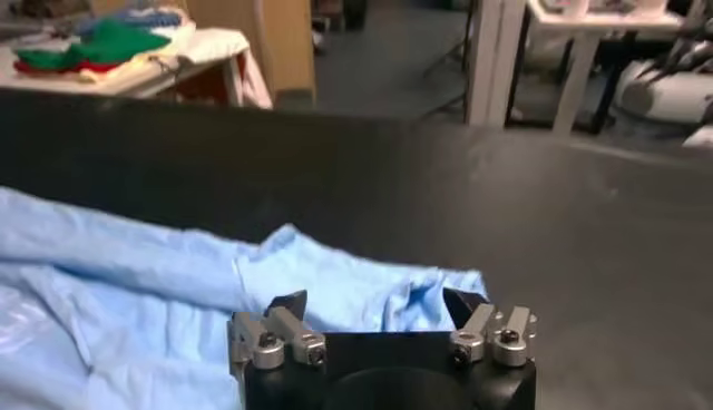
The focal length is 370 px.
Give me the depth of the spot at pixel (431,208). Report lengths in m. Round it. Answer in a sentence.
From the lens, the spot at pixel (431,208) is about 0.40 metres away.
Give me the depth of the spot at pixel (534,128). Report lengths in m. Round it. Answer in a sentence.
From the lens, the spot at pixel (534,128) is about 2.25 metres away.
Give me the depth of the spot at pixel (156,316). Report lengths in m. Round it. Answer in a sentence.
From the lens, the spot at pixel (156,316) is about 0.29 metres away.
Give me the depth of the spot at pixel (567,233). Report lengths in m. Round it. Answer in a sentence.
From the lens, the spot at pixel (567,233) is about 0.36 metres away.
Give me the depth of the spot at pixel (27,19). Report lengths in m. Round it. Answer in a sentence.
From the lens, the spot at pixel (27,19) is about 2.72 metres away.
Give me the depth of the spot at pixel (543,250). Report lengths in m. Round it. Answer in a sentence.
From the lens, the spot at pixel (543,250) is about 0.34 metres away.
